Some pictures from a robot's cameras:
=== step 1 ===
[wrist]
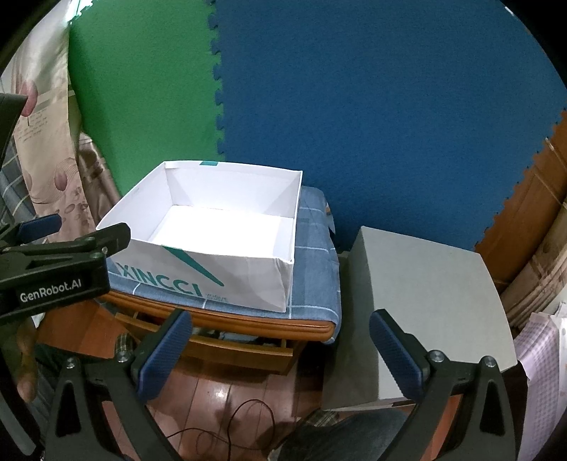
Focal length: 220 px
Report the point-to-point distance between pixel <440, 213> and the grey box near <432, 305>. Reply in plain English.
It's about 15.4 in.
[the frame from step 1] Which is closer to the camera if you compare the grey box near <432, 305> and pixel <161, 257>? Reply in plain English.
Pixel <161, 257> is nearer.
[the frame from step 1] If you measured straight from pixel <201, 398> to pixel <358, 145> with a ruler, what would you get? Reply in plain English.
Straight line: 34.6 in.
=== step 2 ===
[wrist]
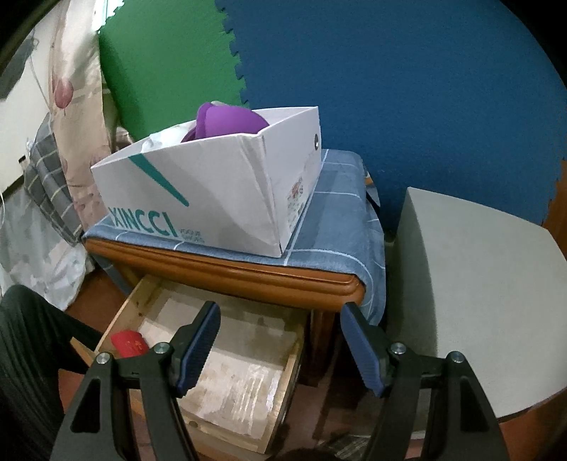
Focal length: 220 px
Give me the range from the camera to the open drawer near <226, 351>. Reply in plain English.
13.6 in, roughly.
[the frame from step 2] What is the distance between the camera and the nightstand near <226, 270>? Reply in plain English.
It's roughly 7.9 in from the lens.
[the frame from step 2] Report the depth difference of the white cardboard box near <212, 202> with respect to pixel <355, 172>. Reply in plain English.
Approximately -6.8 in.
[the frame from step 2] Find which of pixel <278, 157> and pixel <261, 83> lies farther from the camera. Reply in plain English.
Farther: pixel <261, 83>
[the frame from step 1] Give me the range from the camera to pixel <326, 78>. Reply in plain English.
It's about 15.8 in away.
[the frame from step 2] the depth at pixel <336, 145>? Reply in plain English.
19.2 in.
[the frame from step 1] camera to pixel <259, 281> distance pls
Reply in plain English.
Depth: 9.9 in.
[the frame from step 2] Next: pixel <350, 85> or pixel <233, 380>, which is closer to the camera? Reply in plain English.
That's pixel <233, 380>.
